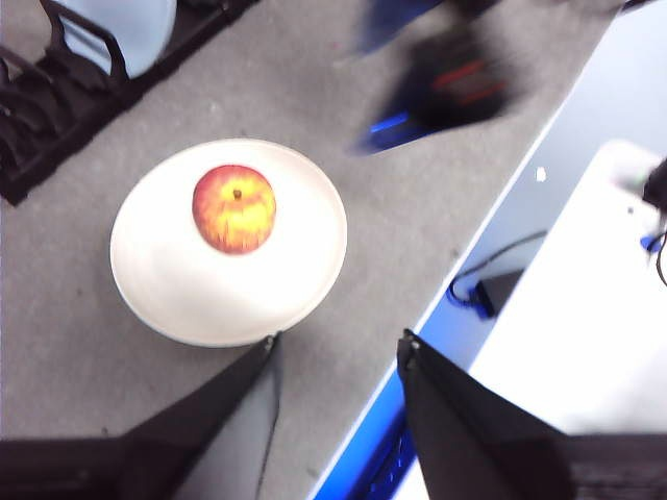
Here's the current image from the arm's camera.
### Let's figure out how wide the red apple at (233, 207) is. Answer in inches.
2.7

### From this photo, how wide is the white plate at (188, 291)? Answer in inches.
7.8

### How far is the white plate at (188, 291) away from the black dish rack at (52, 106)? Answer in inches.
9.7

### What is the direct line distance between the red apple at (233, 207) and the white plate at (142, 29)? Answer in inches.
8.8

